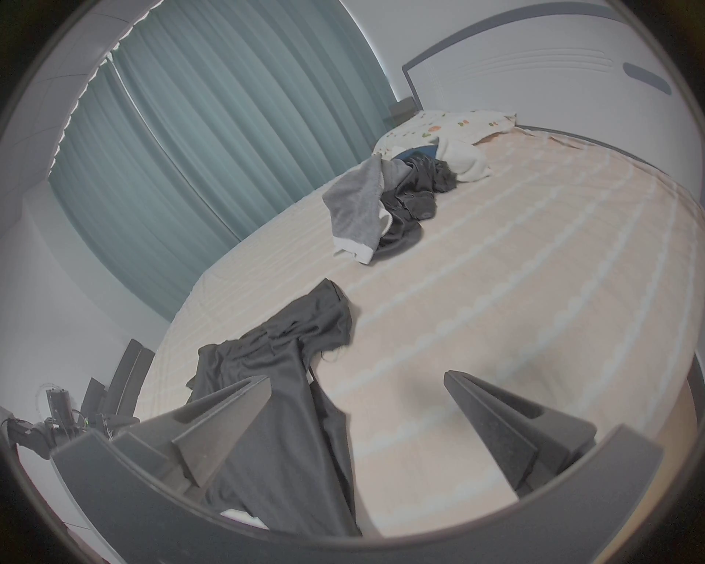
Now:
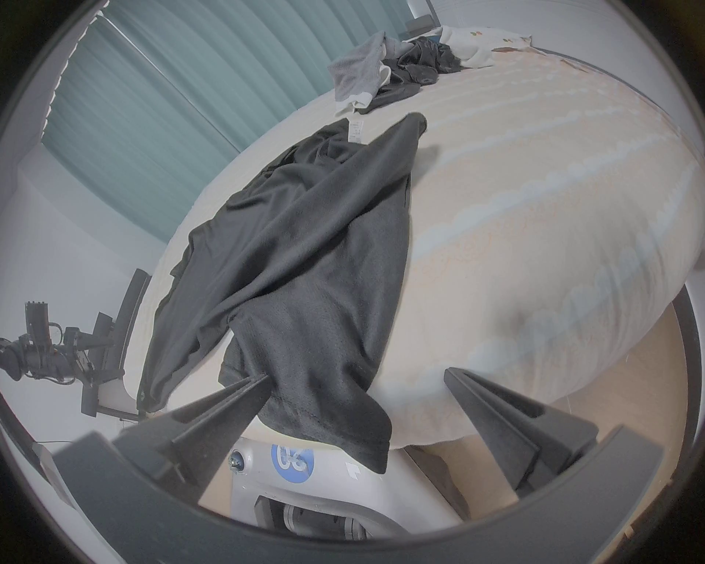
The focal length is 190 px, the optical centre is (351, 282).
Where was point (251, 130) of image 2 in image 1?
[249, 218]
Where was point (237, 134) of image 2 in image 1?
[235, 220]
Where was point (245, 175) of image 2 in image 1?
[244, 298]
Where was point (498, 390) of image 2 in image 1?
on the gripper
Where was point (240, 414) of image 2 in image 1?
on the gripper
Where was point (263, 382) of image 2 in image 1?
on the gripper
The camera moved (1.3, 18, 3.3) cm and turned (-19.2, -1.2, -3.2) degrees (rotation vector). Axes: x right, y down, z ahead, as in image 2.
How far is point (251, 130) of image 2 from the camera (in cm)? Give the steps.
In image 1: (249, 218)
Lens distortion: too large to triangulate
Estimated depth: about 116.6 cm
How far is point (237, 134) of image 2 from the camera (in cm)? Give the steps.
In image 1: (235, 220)
Lens distortion: too large to triangulate
Estimated depth: about 115.2 cm
